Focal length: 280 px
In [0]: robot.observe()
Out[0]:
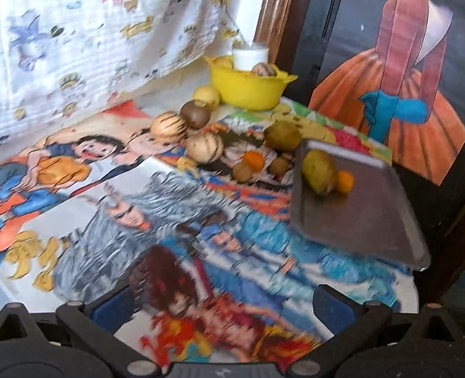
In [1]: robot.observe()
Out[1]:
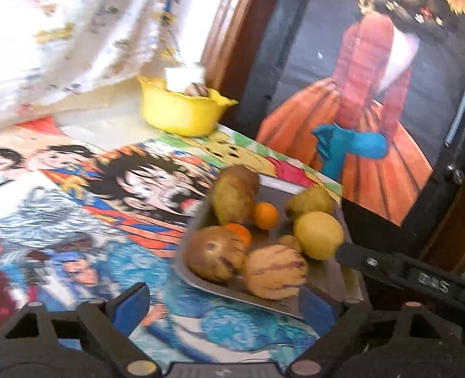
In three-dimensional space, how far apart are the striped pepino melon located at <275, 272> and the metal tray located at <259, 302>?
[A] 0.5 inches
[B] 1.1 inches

[B] 1.1 inches

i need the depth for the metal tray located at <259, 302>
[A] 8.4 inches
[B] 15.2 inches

[A] 8.4 inches

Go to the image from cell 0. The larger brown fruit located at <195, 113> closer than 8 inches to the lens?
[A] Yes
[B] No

[B] No

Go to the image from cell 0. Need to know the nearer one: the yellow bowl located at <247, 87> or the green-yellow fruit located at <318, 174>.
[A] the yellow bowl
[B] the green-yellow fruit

[B] the green-yellow fruit

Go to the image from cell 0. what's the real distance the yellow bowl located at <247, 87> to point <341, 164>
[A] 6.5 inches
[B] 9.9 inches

[B] 9.9 inches

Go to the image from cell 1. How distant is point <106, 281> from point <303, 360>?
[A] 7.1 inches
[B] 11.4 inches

[A] 7.1 inches

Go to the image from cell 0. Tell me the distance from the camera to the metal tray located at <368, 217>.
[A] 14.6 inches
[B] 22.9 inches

[A] 14.6 inches

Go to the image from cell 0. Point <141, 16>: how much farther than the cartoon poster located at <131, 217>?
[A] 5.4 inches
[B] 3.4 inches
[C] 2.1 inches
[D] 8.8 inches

[B] 3.4 inches

